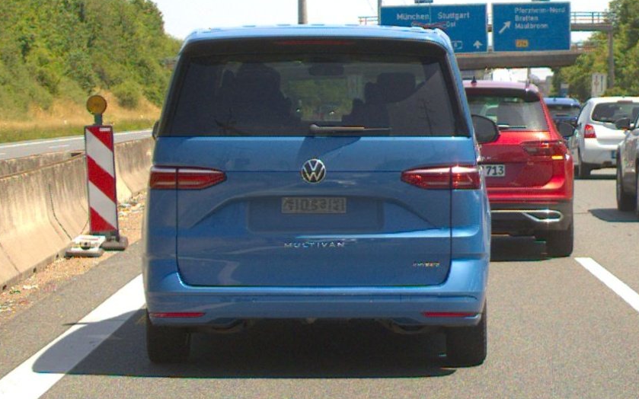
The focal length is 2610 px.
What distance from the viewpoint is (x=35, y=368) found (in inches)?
562

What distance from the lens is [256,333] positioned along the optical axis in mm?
14330

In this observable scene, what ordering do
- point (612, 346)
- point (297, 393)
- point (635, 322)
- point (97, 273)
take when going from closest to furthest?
1. point (297, 393)
2. point (612, 346)
3. point (635, 322)
4. point (97, 273)

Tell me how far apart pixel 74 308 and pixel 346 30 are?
4854mm

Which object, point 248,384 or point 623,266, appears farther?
point 623,266

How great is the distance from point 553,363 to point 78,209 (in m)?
11.4

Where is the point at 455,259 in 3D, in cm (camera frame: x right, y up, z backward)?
(72, -31, -1367)

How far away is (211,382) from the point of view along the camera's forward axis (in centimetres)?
1363

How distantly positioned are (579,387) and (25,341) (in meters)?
4.06

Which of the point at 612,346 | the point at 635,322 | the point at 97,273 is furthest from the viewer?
the point at 97,273

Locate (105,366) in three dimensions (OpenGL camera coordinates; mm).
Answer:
(-1167, -907, -14334)

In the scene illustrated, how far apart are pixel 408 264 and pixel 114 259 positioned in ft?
33.2

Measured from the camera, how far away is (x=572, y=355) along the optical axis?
15.4 meters

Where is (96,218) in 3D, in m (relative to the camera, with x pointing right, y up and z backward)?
(-2.27, -0.19, -26.65)

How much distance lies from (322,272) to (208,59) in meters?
1.31

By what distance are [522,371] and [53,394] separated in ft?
8.65

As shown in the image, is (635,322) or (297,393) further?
(635,322)

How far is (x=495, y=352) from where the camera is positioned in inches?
554

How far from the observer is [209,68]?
13.8 meters

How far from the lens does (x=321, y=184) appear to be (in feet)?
44.9

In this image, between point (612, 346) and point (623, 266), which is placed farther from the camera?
point (623, 266)

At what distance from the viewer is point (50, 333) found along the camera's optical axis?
1639cm

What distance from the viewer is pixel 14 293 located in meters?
19.1
